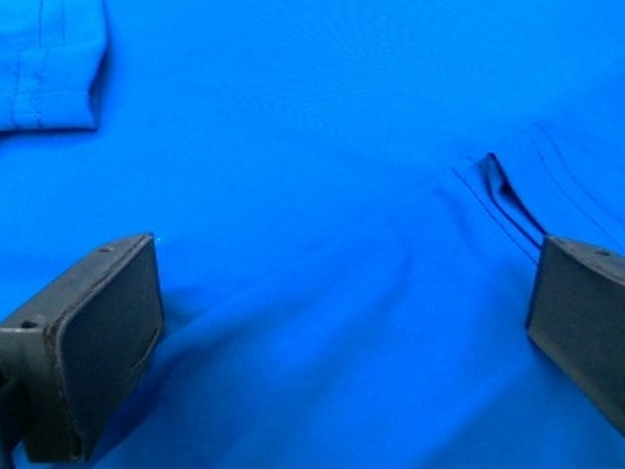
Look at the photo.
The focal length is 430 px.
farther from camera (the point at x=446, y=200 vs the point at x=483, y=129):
the point at x=483, y=129
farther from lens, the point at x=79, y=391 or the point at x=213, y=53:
the point at x=213, y=53
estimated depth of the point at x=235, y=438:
100mm
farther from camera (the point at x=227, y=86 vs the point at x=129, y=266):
the point at x=227, y=86
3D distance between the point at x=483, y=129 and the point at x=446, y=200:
43mm
